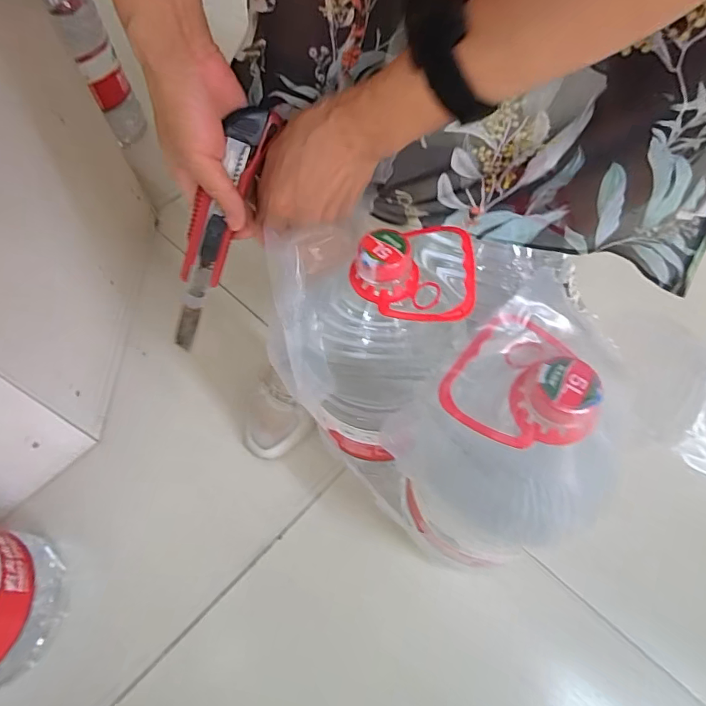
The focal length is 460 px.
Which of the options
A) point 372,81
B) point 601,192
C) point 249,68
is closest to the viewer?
point 372,81

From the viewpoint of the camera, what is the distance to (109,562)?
601 mm

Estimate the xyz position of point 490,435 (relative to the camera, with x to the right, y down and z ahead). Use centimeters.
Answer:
(8.9, 5.3, 29.8)

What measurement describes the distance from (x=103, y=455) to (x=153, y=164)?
660mm

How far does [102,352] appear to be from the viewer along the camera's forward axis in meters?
0.658

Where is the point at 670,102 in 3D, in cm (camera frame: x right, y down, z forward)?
(20.9, -16.5, 30.5)

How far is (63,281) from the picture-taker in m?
0.589

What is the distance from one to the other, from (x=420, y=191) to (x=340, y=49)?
136 mm

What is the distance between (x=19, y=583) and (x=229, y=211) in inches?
16.50

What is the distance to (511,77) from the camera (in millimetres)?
248

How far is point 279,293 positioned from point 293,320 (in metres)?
0.026

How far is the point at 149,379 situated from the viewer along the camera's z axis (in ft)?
2.301

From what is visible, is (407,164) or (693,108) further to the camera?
(407,164)

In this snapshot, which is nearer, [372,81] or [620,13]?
[620,13]

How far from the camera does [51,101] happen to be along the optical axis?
0.576m

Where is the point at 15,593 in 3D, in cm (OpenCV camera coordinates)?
(-32.8, 23.4, 45.0)

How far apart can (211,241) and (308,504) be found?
0.358 m

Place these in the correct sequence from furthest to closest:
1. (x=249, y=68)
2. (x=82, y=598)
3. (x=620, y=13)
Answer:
(x=82, y=598), (x=249, y=68), (x=620, y=13)

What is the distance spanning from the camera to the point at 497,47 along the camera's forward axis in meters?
0.244

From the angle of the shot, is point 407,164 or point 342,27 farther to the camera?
point 407,164

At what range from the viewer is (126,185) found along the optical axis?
2.434 ft

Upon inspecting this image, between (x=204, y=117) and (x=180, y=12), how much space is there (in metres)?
0.059

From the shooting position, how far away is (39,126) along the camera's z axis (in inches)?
21.81
